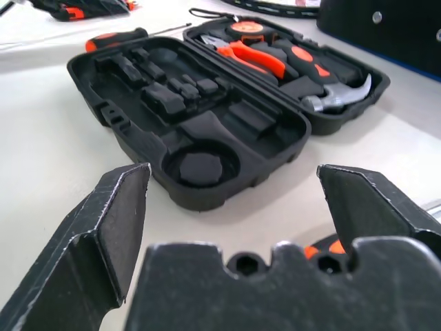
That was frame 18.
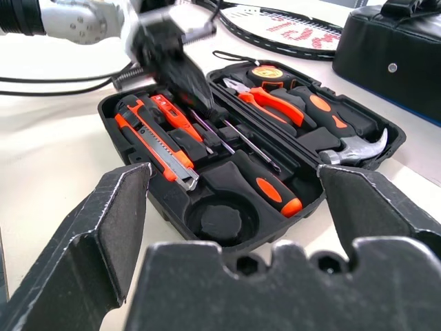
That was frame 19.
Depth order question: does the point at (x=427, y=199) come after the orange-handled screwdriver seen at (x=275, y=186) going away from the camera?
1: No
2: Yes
2: Yes
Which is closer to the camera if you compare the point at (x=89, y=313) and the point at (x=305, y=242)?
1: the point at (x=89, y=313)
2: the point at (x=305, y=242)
1: the point at (x=89, y=313)
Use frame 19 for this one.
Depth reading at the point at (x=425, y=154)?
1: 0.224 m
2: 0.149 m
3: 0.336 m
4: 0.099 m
3: 0.336 m
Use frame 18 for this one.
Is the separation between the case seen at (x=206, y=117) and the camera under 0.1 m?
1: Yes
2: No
2: No
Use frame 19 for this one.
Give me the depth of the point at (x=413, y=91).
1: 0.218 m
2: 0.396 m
2: 0.396 m
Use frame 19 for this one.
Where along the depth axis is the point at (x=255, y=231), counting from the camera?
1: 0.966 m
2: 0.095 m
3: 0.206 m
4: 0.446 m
3: 0.206 m
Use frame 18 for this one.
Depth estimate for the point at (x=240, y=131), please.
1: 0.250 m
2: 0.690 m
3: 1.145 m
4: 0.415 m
1: 0.250 m
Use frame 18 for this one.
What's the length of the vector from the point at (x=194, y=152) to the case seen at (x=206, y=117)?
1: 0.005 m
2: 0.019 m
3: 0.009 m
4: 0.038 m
4: 0.038 m
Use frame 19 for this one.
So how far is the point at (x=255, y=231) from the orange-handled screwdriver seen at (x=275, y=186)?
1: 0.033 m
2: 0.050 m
2: 0.050 m
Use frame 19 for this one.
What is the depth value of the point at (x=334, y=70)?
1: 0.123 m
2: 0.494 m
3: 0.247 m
2: 0.494 m
